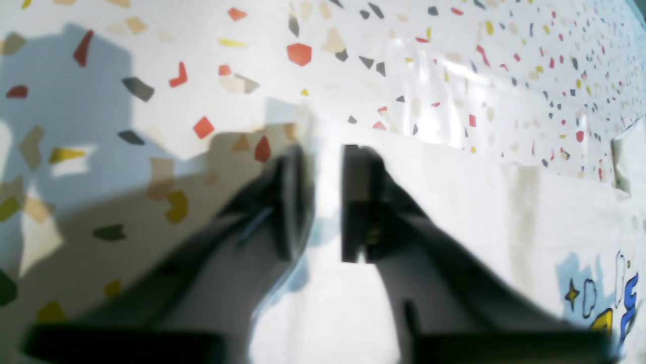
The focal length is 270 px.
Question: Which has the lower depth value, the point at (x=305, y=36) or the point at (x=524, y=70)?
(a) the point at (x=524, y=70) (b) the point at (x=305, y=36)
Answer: b

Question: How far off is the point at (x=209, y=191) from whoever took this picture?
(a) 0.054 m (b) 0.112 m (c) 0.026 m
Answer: b

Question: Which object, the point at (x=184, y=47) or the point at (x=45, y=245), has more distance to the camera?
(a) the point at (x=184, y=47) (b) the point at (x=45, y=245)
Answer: a

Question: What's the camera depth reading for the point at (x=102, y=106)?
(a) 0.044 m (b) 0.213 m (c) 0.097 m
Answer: c

